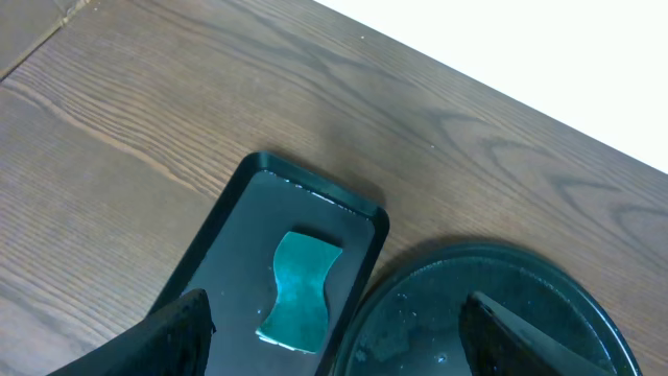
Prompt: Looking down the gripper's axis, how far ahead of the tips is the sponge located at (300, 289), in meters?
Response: Looks like 0.210 m.

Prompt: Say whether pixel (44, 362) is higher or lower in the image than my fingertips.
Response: Pixel (44, 362) is lower in the image.

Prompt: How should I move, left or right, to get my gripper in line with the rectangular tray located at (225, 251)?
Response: The rectangular tray located at (225, 251)? left.

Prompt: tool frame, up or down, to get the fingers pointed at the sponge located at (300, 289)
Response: The gripper should go down.

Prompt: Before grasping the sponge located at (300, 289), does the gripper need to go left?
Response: Yes.

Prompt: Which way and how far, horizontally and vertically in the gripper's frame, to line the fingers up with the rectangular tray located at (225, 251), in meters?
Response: It's 0.129 m left and 0.168 m down.

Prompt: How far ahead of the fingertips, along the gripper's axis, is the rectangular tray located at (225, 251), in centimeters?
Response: 25.2 cm along the approach axis.

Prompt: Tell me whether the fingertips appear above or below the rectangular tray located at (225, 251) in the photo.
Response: The fingertips appear below the rectangular tray located at (225, 251) in the photo.

